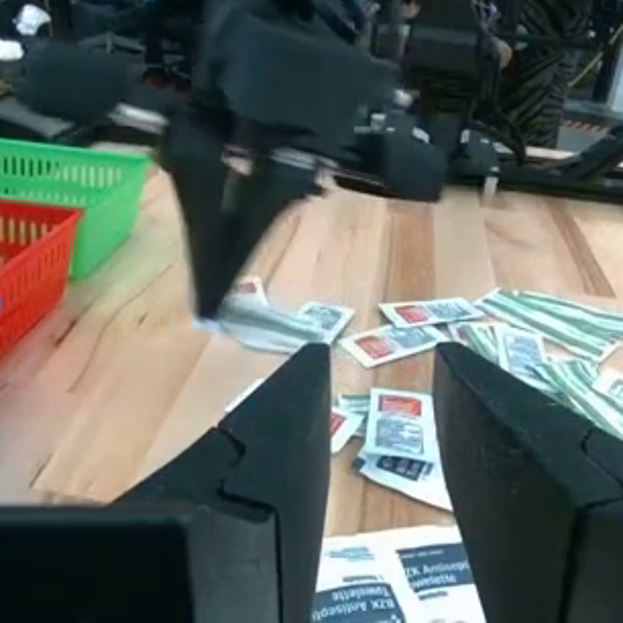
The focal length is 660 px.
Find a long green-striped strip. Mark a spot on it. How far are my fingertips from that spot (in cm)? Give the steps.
Where the fingertips would meet: pixel (386, 378), depth ≈ 11.0 cm
Long green-striped strip: pixel (587, 345), depth ≈ 41.0 cm
Forward = object depth - fingertip depth = 41.0 - 11.0 = 30.0 cm
Right of the fingertips ≈ 15.3 cm
Down from the fingertips ≈ 3.2 cm
Straight-line distance = √(forward² + right² + down²) = √(30.0² + 15.3² + 3.2²) = 33.8 cm
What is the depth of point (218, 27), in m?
0.235
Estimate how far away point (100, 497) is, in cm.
27.0
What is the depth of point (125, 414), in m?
0.317
